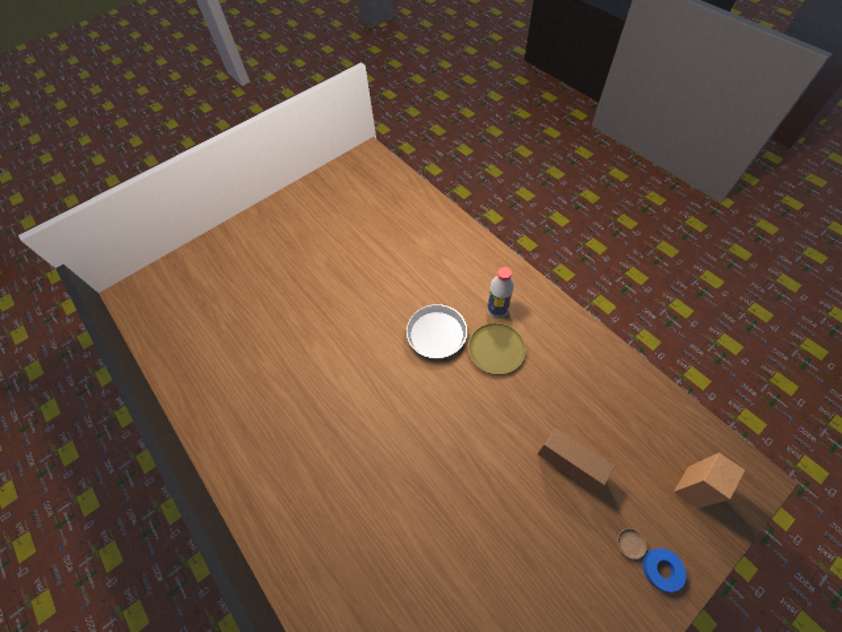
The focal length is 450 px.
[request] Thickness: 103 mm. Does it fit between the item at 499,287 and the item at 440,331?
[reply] no
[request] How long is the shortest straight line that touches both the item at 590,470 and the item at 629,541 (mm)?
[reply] approximately 83 mm
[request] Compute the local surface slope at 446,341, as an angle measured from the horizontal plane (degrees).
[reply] approximately 0°
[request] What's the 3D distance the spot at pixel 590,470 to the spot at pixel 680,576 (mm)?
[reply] approximately 241 mm
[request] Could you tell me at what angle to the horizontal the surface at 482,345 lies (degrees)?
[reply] approximately 0°
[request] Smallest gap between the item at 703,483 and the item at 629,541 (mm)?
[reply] approximately 118 mm
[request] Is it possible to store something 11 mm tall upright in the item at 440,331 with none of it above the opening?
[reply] yes
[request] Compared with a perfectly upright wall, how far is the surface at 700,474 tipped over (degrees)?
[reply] approximately 1°
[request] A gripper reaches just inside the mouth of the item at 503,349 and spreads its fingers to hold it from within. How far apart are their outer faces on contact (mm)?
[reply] approximately 133 mm
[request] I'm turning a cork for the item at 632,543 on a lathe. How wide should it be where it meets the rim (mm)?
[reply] approximately 51 mm
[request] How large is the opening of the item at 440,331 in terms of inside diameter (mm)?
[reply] approximately 145 mm
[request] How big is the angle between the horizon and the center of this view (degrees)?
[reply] approximately 60°
